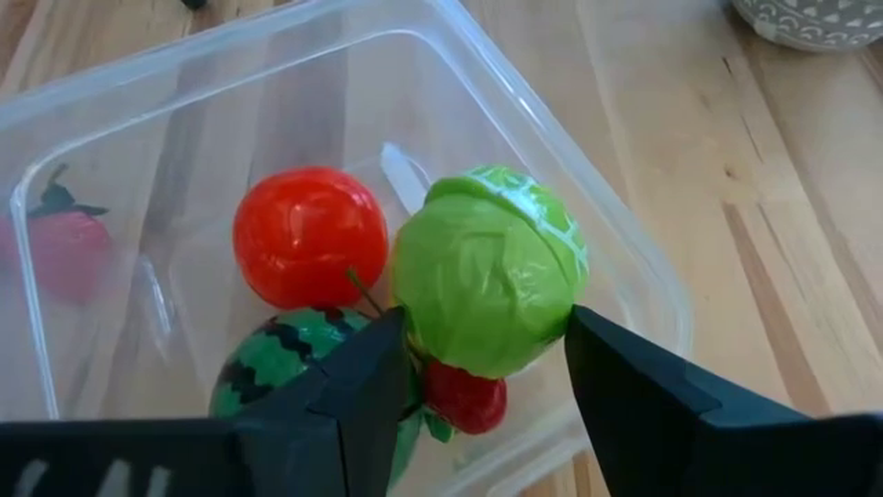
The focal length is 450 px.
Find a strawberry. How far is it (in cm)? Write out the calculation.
Position in the image: (464, 395)
Edges: (425, 389), (503, 411)
Apparent size = √((503 − 425)² + (411 − 389)²) = 81 px
Real size ≈ 2.3 cm
Distance = focal length × real size / apparent size = 450 × 2.3 / 81 = 12.8 cm
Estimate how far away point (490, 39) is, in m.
0.252
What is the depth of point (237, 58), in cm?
24.0
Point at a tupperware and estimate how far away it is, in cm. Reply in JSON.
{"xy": [369, 87], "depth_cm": 23.4}
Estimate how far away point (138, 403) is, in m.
0.168
